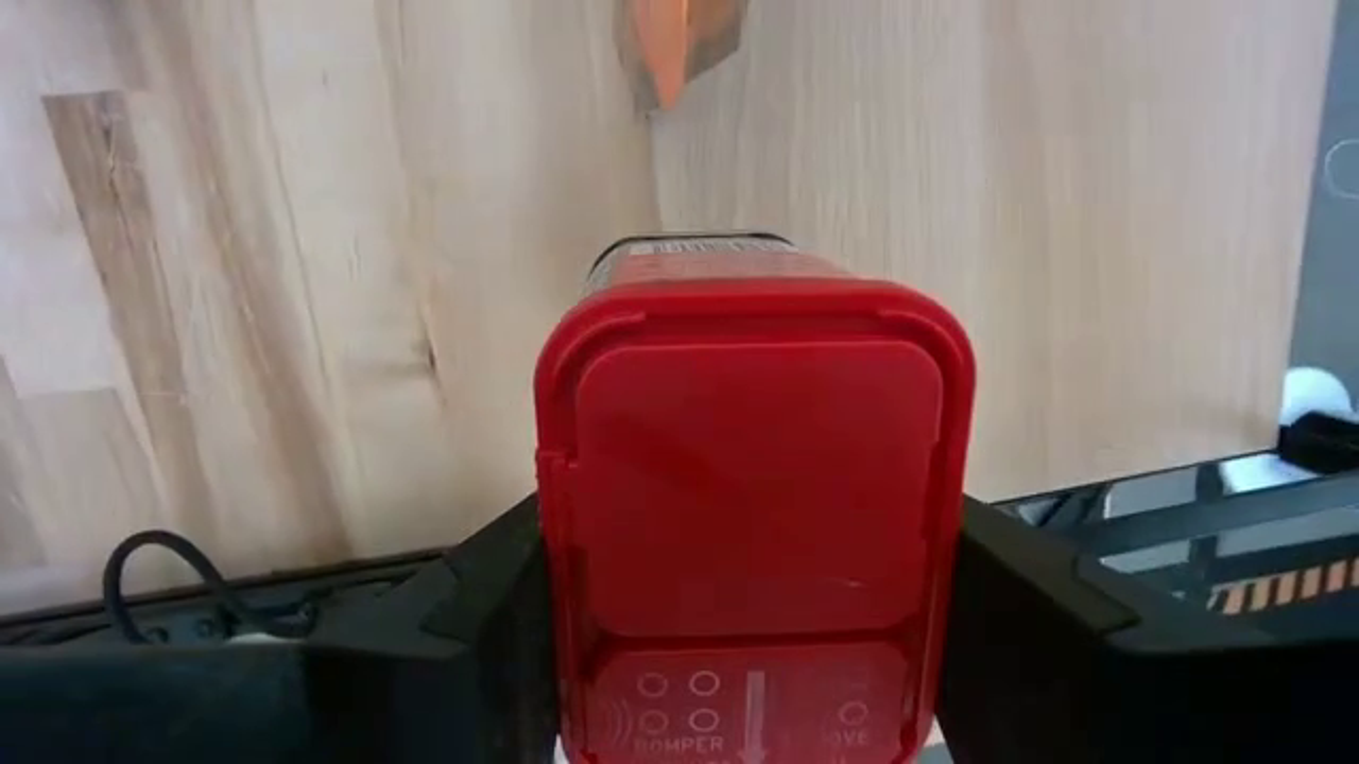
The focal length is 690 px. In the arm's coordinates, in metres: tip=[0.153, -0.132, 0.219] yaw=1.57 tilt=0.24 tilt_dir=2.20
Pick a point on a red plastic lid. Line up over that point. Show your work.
Red plastic lid: at (757, 402)
Spot straight below the gripper: (740, 501)
Gap right in the image ≈ -0.009 m, ignoring height (the point only appears right of the landing spot because of the viewpoint)
Gap up in the image ≈ 0.025 m
Image right, in the arm's axes = (cos(yaw), sin(yaw)) = (cos(1.57), sin(1.57)) = (0.001, 1.000)
Image up, in the arm's axes = (-sin(yaw), cos(yaw)) = (-1.000, 0.001)
Move = gap right × image right + gap up × image up = -0.009 × (0.001, 1.000) + 0.025 × (-1.000, 0.001) = (-0.025, -0.009) m
Goal = tip + move = (0.153, -0.132) + (-0.025, -0.009) = (0.128, -0.141) m
Length of the move = √((-0.025)² + (-0.009)²) = 0.027 m
Lined up already (within 0.02 m)? 0.027 ≥ 0.02, so no
